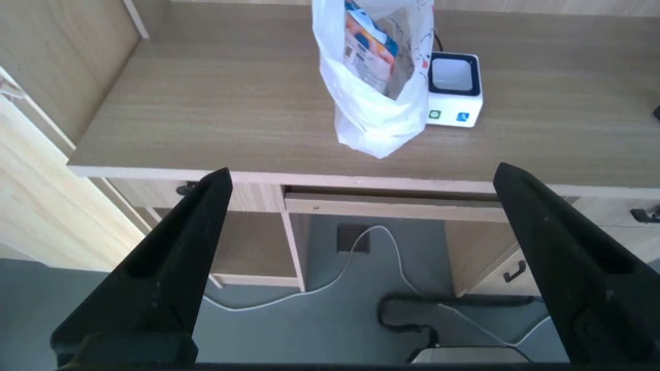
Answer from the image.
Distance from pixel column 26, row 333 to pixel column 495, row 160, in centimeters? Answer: Best guess: 135.2 cm.
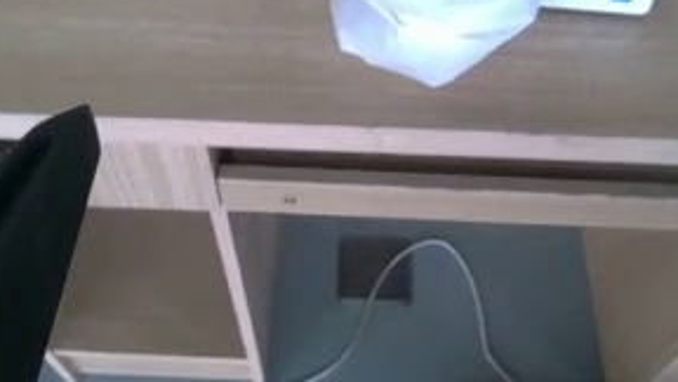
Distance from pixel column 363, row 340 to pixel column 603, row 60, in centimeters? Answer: Best guess: 70.4 cm.
